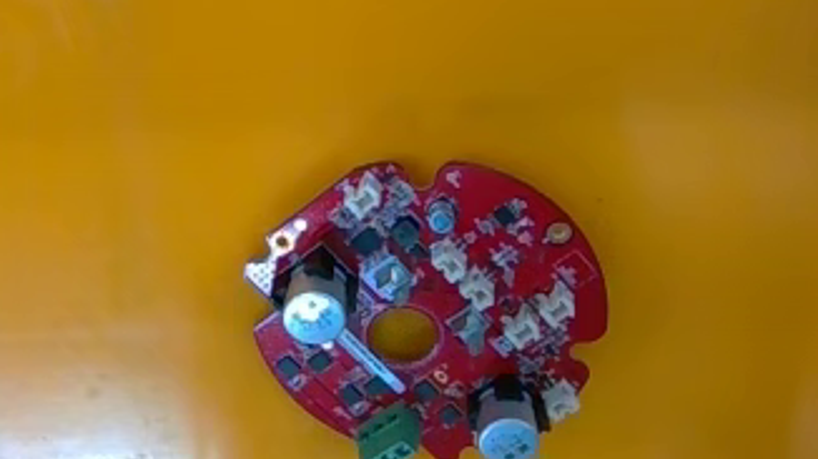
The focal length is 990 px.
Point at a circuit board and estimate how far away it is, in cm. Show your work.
Position in the image: (495, 272)
Endpoints: (261, 260), (576, 343)
Size in the image = sqrt((576 - 261)**2 + (343 - 260)**2) = 326 px
True size ~ 8.5 cm
Depth = focal length * true size / size in the image = 990 * 8.5 / 326 = 25.8 cm
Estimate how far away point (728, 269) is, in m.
0.267
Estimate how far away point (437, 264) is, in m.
0.246
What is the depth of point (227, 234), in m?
0.257
